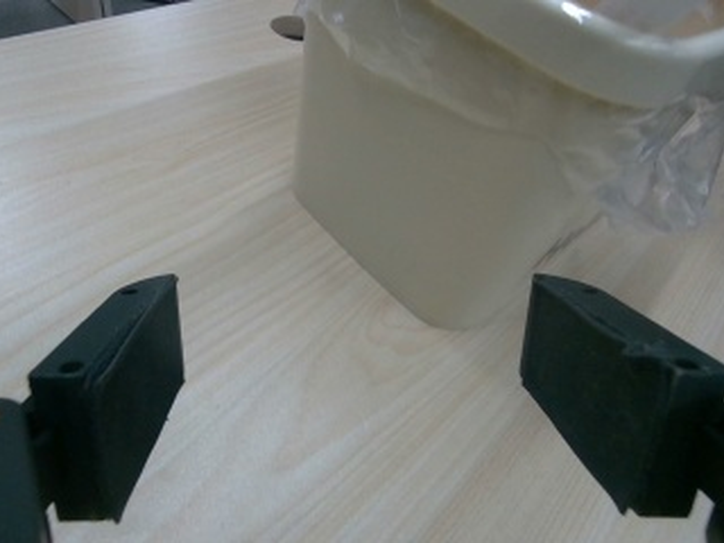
<question>Find the distance between the spot at (159, 381) and the camera. In inches, please.</question>
<answer>Roughly 3.3 inches.</answer>
<question>Judging from the image, how far is the liner @ (652, 170) from the spot at (236, 132)? In inches, please.</question>
<answer>Best guess: 9.1 inches.</answer>
<question>Depth estimate for the liner @ (652, 170), please. In inches, please.</question>
<answer>Its depth is about 7.5 inches.</answer>
<question>So how far away from us is the spot at (145, 32) in this picture? In inches, please.</question>
<answer>That's 14.6 inches.</answer>
<question>The spot at (677, 505) from the spot at (159, 381), distance? In inches, please.</question>
<answer>Looks like 3.3 inches.</answer>
